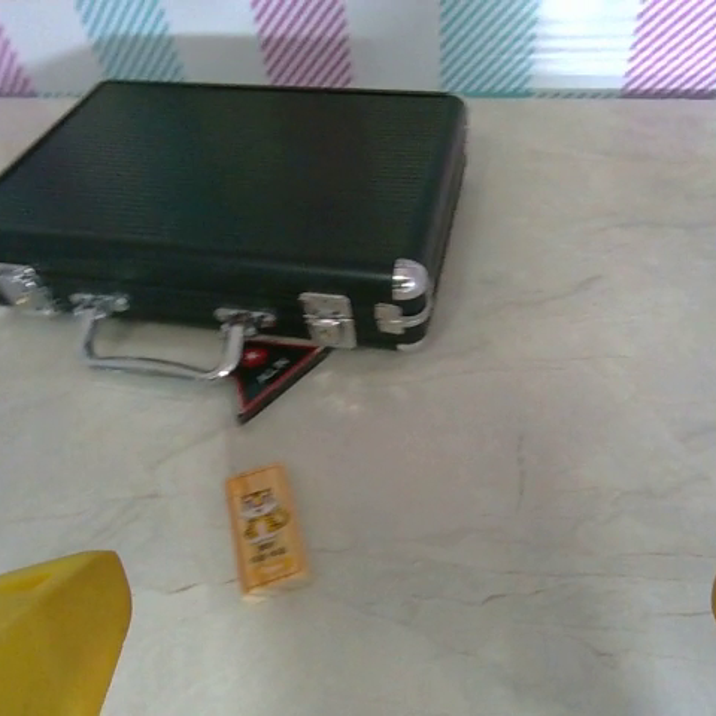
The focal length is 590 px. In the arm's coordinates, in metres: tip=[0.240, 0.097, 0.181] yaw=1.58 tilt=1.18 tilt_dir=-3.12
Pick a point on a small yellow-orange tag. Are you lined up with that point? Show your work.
Small yellow-orange tag: pixel (264, 525)
Spot straight below the gripper: below the picture
Error right in the picture ≈ -0.074 m
Error up in the picture ≈ 0.086 m
Picture right, in the arm's axes = (cos(yaw), sin(yaw)) = (cos(1.58), sin(1.58)) = (-0.009, 1.000)
Picture up, in the arm's axes = (-sin(yaw), cos(yaw)) = (-1.000, -0.009)
Move = error right · picture right + error up · picture up = -0.074 · (-0.009, 1.000) + 0.086 · (-1.000, -0.009) = (-0.085, -0.075) m
New position = tip + move = (0.240, 0.097) + (-0.085, -0.075) = (0.155, 0.022) m
Length of the move = √((-0.085)² + (-0.075)²) = 0.113 m
Lined up (within 0.02 m)? 0.113 ≥ 0.02, so no
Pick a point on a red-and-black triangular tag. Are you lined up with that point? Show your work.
Red-and-black triangular tag: pixel (275, 375)
Spot straight below the gripper: below the picture
Error right in the picture ≈ -0.084 m
Error up in the picture ≈ 0.180 m
Picture right, in the arm's axes = (cos(yaw), sin(yaw)) = (cos(1.58), sin(1.58)) = (-0.009, 1.000)
Picture up, in the arm's axes = (-sin(yaw), cos(yaw)) = (-1.000, -0.009)
Move = error right · picture right + error up · picture up = -0.084 · (-0.009, 1.000) + 0.180 · (-1.000, -0.009) = (-0.179, -0.086) m
New position = tip + move = (0.240, 0.097) + (-0.179, -0.086) = (0.061, 0.011) m
Length of the move = √((-0.179)² + (-0.086)²) = 0.199 m
Lined up (within 0.02 m)? 0.199 ≥ 0.02, so no
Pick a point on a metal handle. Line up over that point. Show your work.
Metal handle: pixel (155, 366)
Spot straight below the gripper: below the picture
Error right in the picture ≈ -0.152 m
Error up in the picture ≈ 0.184 m
Picture right, in the arm's axes = (cos(yaw), sin(yaw)) = (cos(1.58), sin(1.58)) = (-0.009, 1.000)
Picture up, in the arm's axes = (-sin(yaw), cos(yaw)) = (-1.000, -0.009)
Move = error right · picture right + error up · picture up = -0.152 · (-0.009, 1.000) + 0.184 · (-1.000, -0.009) = (-0.183, -0.154) m
New position = tip + move = (0.240, 0.097) + (-0.183, -0.154) = (0.057, -0.057) m
Length of the move = √((-0.183)² + (-0.154)²) = 0.239 m
Lined up before the move (within 0.02 m)? 0.239 ≥ 0.02, so no
